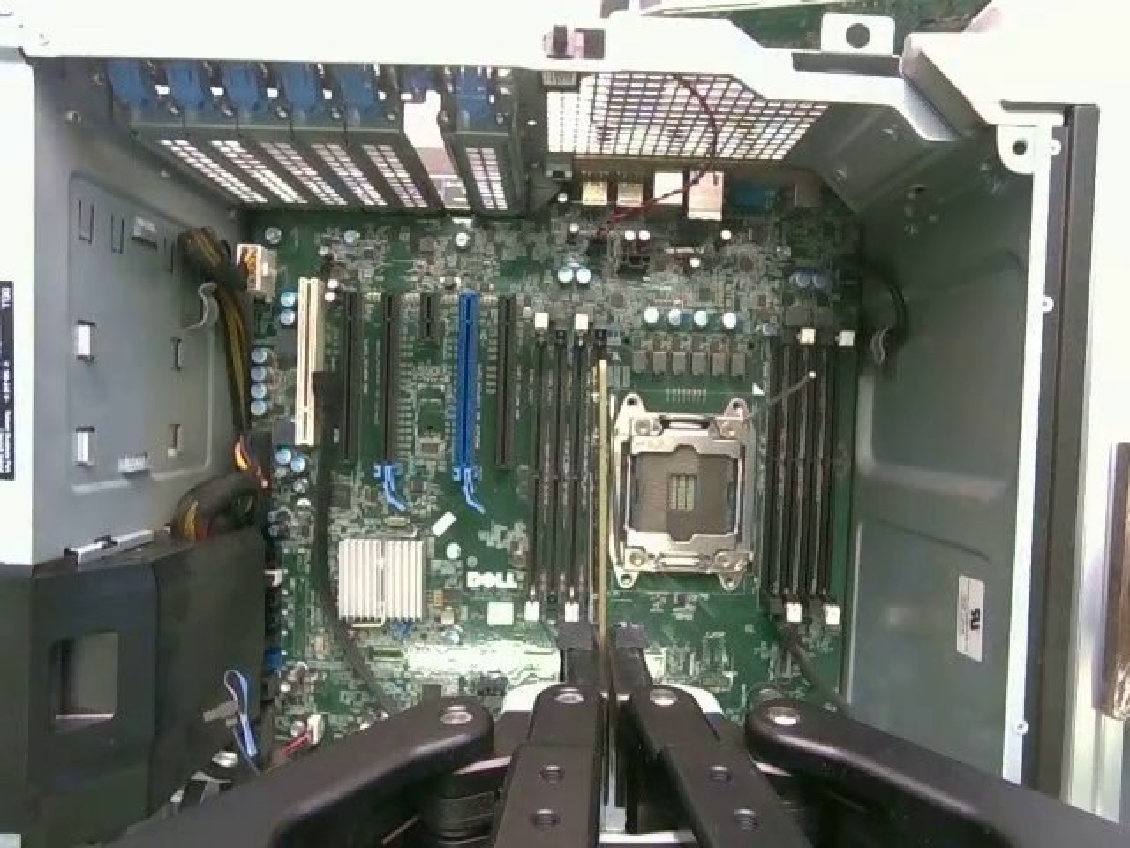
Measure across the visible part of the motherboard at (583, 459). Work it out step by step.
True size: about 30.5 cm
Edges: (273, 472), (850, 448)
Size in the image = sqrt((850 - 273)^2 + (472 - 448)^2) = 577 px
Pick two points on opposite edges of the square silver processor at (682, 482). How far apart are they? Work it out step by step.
True size: about 8.4 cm
Edges: (681, 572), (684, 413)
Size in the image = sqrt((684 - 681)^2 + (572 - 413)^2) = 159 px
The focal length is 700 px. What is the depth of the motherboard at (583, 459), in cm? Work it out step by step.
Distance from the camera = focal length * true size / size in the image = 700 * 30.5 / 577 = 37.0 cm
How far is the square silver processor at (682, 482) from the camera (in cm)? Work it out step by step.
Distance from the camera = focal length * true size / size in the image = 700 * 8.4 / 159 = 37.0 cm
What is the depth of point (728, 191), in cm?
35.9
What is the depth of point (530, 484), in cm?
37.1
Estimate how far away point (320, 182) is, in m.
0.32
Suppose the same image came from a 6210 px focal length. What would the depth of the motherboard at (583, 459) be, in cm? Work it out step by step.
Distance from the camera = focal length * true size / size in the image = 6210 * 30.5 / 577 = 328.3 cm
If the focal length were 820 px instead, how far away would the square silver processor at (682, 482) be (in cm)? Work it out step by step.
Distance from the camera = focal length * true size / size in the image = 820 * 8.4 / 159 = 43.3 cm
